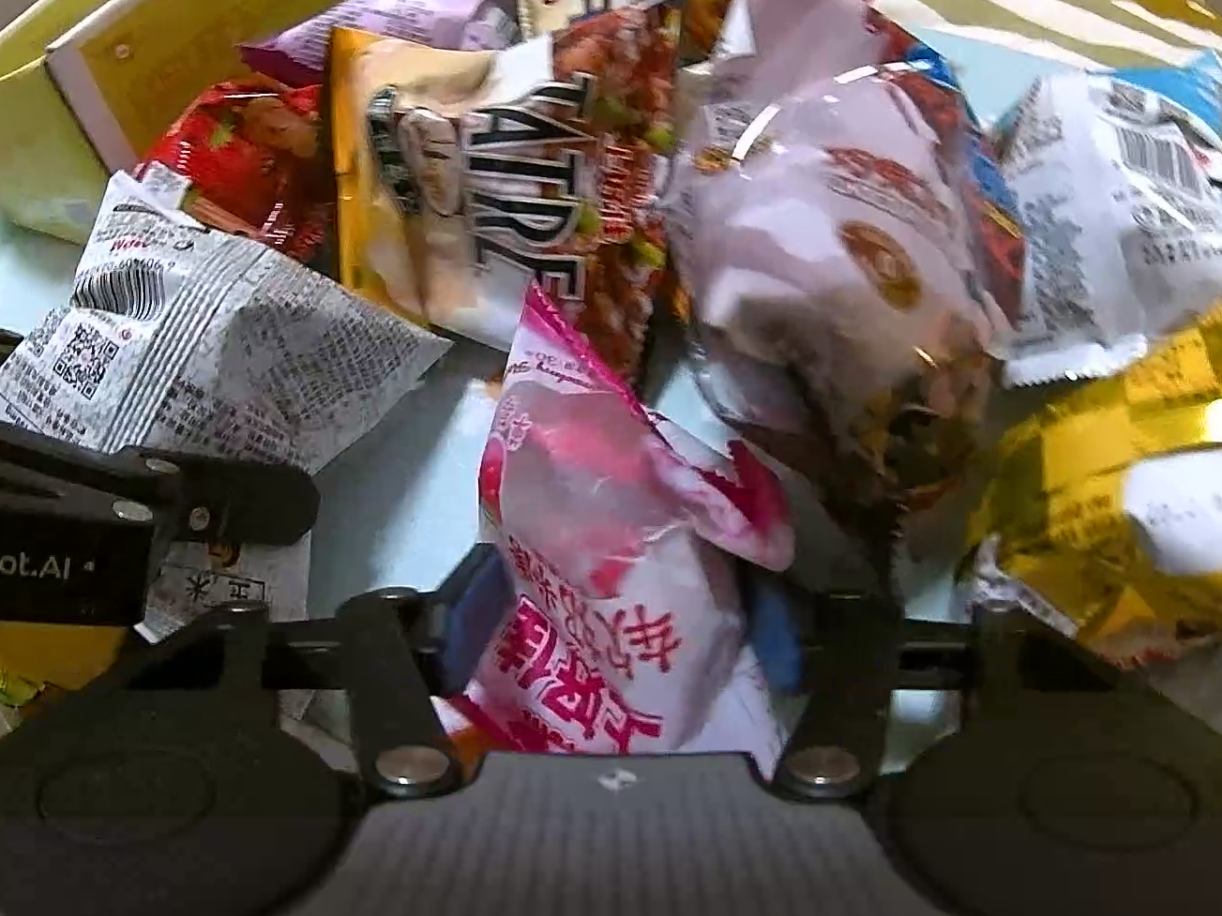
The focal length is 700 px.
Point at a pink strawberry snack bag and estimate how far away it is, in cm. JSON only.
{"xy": [617, 520], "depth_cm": 11.4}
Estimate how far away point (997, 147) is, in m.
0.17
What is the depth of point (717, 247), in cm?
9.4
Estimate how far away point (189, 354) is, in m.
0.12
